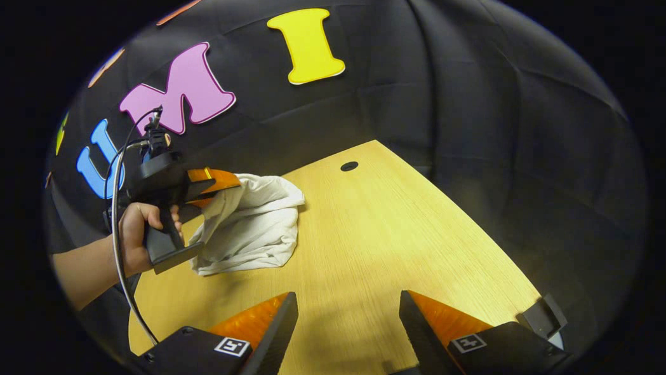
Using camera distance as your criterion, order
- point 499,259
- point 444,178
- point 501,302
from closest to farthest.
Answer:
1. point 501,302
2. point 499,259
3. point 444,178

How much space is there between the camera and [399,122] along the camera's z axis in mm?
652

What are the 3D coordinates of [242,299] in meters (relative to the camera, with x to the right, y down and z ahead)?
(-0.181, 0.238, 0.311)

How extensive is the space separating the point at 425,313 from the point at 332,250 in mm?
268

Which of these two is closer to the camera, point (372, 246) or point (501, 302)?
point (501, 302)

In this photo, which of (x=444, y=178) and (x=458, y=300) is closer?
(x=458, y=300)

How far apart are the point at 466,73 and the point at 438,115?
0.201m

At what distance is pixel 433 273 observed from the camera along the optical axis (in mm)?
235

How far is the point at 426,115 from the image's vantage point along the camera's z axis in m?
0.603

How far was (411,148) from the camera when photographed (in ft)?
2.302

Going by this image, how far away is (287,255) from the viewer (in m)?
0.372

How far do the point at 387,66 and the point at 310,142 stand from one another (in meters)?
0.387

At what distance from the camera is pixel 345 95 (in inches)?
22.73

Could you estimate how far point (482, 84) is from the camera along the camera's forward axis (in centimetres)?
39.7

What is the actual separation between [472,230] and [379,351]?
0.248 m

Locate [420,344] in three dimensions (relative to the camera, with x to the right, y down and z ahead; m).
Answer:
(0.048, 0.097, 0.073)

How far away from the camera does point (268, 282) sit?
0.333 meters
